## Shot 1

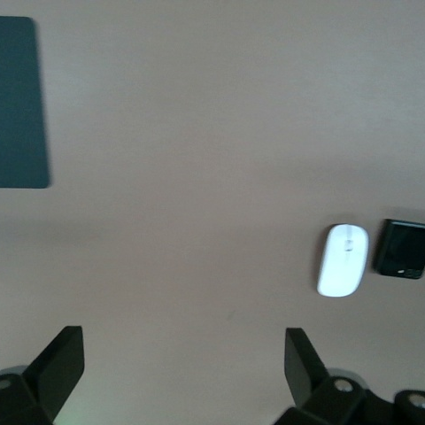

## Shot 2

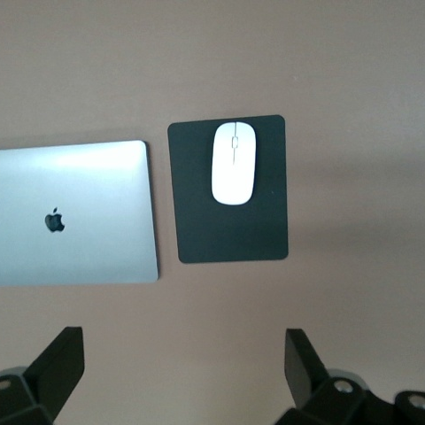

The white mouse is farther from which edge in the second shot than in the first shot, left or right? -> right
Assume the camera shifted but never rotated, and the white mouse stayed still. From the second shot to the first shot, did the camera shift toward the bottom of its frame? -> no
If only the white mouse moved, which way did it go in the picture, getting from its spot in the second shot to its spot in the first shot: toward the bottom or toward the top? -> toward the bottom
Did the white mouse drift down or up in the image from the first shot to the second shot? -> up
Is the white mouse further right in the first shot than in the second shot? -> yes
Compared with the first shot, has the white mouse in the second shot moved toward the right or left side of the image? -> left
